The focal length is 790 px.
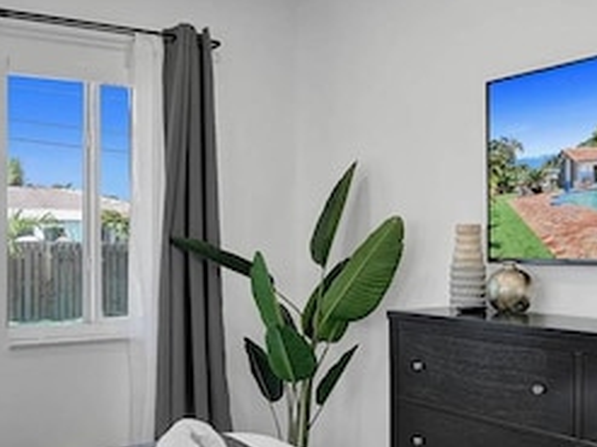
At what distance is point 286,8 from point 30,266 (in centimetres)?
197

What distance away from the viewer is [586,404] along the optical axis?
2526mm

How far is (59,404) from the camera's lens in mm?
3481

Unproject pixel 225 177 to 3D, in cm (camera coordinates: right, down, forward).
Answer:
(-39, -23, 407)

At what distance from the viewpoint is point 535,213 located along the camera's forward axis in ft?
10.3

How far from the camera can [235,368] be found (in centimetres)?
407

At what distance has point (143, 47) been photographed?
369cm

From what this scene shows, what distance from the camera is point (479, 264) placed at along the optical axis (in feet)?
10.7

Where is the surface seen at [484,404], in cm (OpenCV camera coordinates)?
(60, 61, 282)

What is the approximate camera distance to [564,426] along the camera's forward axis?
2581mm

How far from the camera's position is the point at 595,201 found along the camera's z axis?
2.97 metres

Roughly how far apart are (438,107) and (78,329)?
190 cm

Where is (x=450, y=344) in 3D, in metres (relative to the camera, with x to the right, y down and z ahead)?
(0.51, 0.43, 2.94)

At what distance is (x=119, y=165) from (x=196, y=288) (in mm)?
724

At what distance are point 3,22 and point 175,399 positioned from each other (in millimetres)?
1888

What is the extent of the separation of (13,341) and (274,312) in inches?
46.4

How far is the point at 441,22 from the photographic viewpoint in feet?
11.8

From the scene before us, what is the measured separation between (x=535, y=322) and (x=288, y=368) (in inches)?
45.9
